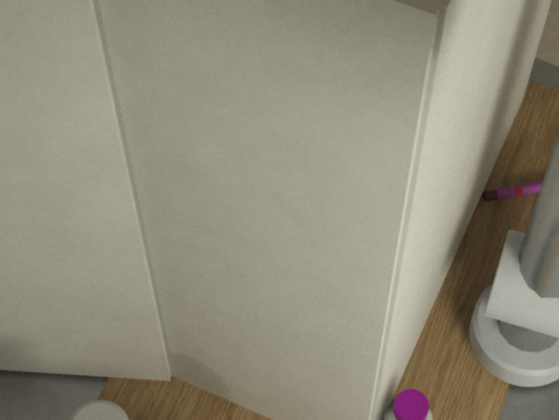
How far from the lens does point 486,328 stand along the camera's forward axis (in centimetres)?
117.8

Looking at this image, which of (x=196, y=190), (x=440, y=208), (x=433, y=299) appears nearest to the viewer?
(x=196, y=190)

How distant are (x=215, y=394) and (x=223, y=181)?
411 millimetres

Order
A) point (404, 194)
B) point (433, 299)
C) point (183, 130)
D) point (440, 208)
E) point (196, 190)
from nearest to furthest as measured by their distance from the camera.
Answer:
point (404, 194) < point (183, 130) < point (196, 190) < point (440, 208) < point (433, 299)

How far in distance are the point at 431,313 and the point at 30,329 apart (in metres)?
0.39

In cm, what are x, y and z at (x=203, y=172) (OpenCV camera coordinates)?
(-5.0, -2.5, 82.1)

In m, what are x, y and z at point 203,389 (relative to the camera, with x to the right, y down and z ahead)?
(-0.073, 0.172, 1.185)

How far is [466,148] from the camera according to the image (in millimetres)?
950

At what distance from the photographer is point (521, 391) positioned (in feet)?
3.89

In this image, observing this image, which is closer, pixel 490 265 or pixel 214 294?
pixel 214 294

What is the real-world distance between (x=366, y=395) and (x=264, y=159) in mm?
317

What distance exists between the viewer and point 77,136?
82.1cm

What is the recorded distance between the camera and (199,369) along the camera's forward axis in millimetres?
1144

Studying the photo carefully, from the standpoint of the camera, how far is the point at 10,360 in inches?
46.05

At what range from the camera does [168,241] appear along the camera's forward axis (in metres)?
0.94

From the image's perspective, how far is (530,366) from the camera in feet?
3.80

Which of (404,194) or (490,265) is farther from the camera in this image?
(490,265)

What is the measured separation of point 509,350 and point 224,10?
61.2 centimetres

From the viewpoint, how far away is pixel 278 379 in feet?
3.53

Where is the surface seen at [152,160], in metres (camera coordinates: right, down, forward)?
(-0.086, -0.033, 0.839)

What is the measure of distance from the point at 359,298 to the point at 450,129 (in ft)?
0.49

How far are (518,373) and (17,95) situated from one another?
0.58 meters

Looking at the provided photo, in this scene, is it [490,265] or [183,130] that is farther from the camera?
[490,265]
